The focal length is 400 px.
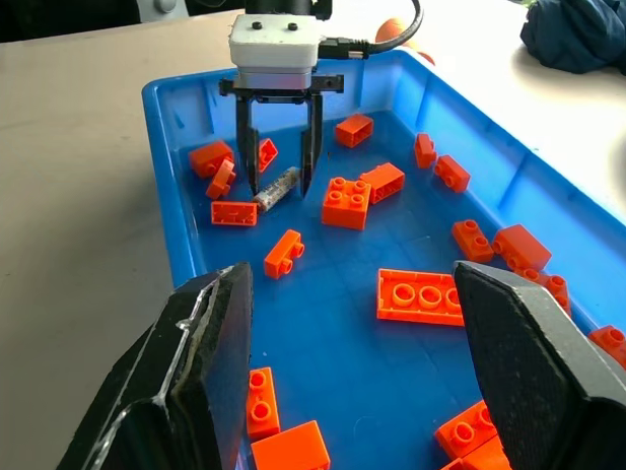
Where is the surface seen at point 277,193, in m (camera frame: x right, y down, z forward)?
(-0.025, -0.030, 0.288)

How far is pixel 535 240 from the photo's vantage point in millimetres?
253

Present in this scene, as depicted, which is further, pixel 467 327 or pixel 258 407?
pixel 258 407

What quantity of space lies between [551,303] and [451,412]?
0.478 ft

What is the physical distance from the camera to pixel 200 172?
30.7cm

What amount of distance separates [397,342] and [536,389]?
0.158 meters

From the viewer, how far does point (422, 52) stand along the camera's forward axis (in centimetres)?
38.3

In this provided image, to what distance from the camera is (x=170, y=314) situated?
0.070 meters

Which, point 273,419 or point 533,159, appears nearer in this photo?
point 273,419

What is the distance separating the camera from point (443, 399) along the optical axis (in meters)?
0.199

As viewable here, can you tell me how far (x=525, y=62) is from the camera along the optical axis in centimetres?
48.8

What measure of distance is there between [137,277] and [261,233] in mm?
84

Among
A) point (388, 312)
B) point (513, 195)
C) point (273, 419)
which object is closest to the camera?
point (273, 419)

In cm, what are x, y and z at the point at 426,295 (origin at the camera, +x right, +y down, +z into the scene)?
(6.6, 3.6, 23.5)

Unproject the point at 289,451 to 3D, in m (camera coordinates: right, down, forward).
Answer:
(-0.010, 0.092, 0.168)

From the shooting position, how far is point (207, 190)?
30.3 cm

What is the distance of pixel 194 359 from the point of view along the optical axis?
61mm

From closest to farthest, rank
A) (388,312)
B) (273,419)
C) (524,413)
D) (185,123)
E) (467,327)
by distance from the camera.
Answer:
(524,413), (467,327), (273,419), (388,312), (185,123)

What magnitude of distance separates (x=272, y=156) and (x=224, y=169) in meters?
0.045

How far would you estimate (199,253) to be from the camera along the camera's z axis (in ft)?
0.856

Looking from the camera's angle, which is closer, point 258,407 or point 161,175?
point 258,407

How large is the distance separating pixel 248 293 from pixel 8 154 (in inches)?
14.77
